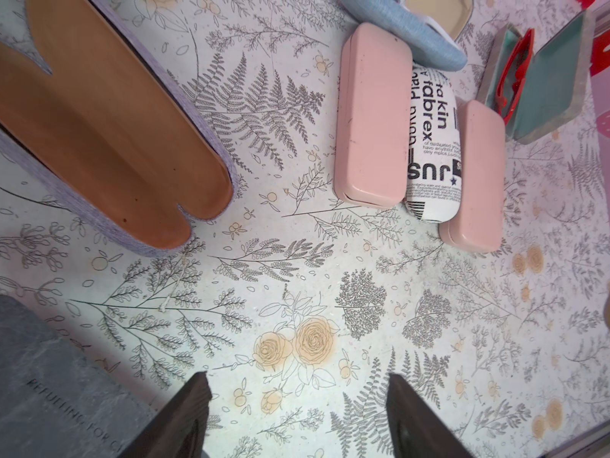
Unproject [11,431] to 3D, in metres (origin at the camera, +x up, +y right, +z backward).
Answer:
(-0.079, -0.123, -0.104)

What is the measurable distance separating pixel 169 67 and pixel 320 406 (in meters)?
0.298

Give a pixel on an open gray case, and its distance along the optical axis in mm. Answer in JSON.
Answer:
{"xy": [549, 79], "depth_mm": 343}

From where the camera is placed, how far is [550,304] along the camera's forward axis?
1.204ft

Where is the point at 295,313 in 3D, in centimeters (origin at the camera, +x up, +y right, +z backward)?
(-7.1, -0.9, -22.6)

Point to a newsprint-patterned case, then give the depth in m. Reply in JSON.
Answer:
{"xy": [435, 138], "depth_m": 0.267}

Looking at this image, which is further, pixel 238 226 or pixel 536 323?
pixel 536 323

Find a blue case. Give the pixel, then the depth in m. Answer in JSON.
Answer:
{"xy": [415, 36], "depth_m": 0.256}

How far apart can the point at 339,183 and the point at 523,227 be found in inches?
12.08

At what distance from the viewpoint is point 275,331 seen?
0.218 metres

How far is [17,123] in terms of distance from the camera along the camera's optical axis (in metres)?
0.153

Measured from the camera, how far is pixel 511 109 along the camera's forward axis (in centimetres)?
33.3

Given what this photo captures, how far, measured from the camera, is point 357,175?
0.757 feet

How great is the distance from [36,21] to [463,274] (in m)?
0.430

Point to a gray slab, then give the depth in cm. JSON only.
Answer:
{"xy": [6, 376], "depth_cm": 11.5}

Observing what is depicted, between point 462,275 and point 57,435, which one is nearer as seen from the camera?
point 57,435

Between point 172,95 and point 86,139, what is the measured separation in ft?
0.233

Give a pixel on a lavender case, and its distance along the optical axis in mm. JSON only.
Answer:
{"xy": [85, 131], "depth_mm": 176}

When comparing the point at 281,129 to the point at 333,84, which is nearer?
the point at 281,129

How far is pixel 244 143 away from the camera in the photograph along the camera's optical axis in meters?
0.226

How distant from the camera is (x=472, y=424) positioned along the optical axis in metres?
0.288

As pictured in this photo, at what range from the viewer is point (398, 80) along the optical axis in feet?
0.854
